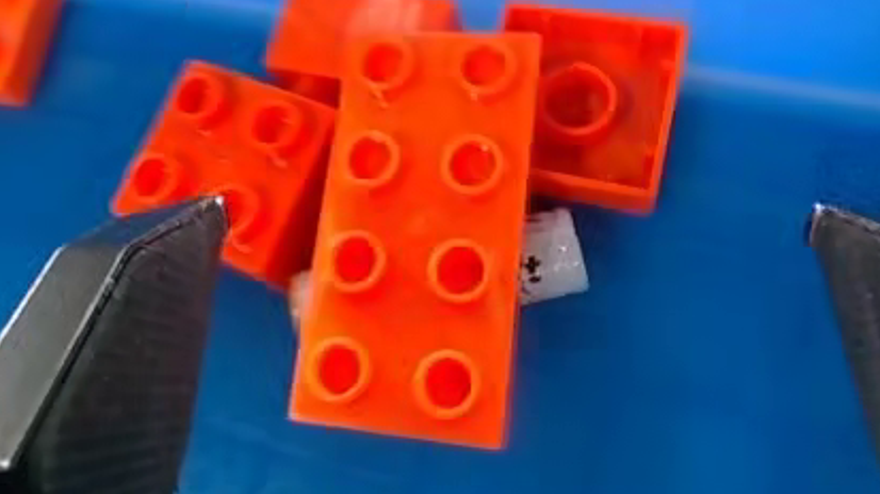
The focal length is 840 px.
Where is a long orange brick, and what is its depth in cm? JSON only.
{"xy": [418, 231], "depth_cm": 11.8}
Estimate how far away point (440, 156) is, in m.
0.122
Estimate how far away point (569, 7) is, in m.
0.141
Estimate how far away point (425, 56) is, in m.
0.128
